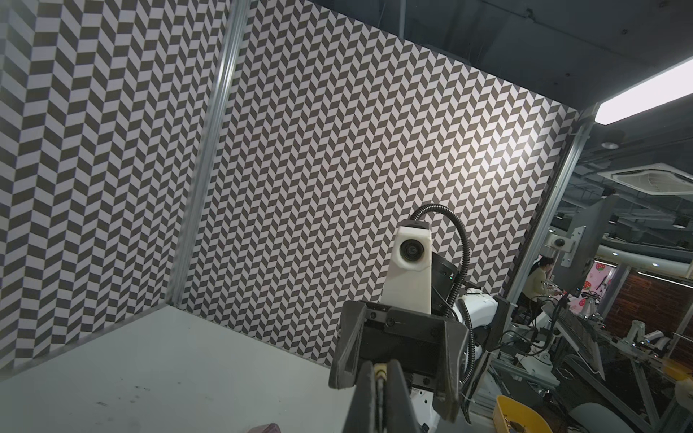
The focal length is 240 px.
- the surface at column 381, row 136 distance from lens: 28 inches
- farther from viewpoint the surface at column 257, row 168 vs the surface at column 166, row 391: the surface at column 257, row 168
- direct distance the surface at column 166, row 391–the surface at column 325, row 290: 17 inches
- depth at the surface at column 325, row 290: 31 inches
- the surface at column 535, row 132 depth: 27 inches
- distance from the surface at column 257, row 168 to the surface at column 434, row 335: 29 inches
- camera-to-surface at column 434, row 335 distance: 8 inches
